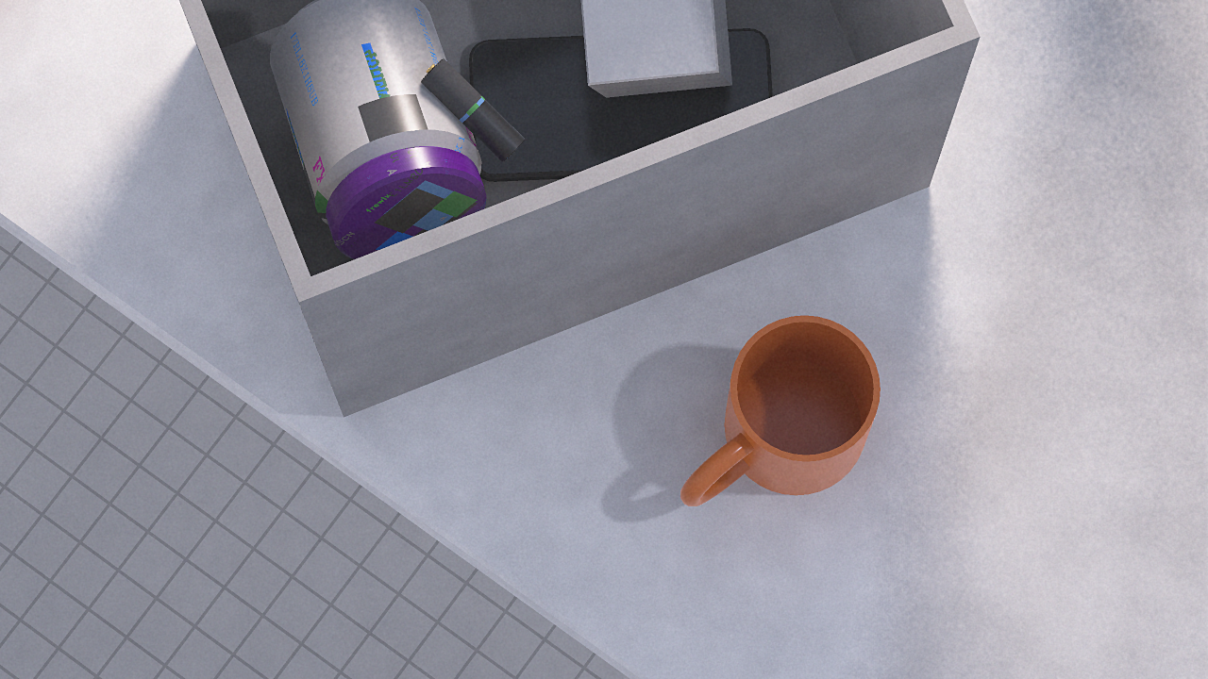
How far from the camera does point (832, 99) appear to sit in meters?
1.33

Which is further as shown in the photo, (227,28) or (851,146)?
(227,28)

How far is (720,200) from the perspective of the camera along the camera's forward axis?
140.9cm

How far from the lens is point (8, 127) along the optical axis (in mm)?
1547

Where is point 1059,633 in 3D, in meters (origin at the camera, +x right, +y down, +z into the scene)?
(0.211, 0.136, 1.488)

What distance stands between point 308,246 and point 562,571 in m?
0.20

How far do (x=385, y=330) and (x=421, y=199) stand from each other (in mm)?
59

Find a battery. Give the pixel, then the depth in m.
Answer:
(472, 109), 1.388 m

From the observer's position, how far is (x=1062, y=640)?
1.49 meters

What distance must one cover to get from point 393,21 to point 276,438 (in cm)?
91.6

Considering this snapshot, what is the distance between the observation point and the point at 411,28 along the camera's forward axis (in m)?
1.41

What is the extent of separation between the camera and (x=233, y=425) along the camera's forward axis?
2293 millimetres

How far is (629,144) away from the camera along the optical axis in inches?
60.34

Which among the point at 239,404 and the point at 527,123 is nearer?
the point at 527,123

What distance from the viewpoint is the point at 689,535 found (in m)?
1.50

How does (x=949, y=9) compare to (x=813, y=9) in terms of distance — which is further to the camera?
(x=813, y=9)

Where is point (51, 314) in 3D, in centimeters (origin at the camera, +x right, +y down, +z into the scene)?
(-39.7, -1.8, 231.3)

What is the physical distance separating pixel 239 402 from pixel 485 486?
0.82 metres
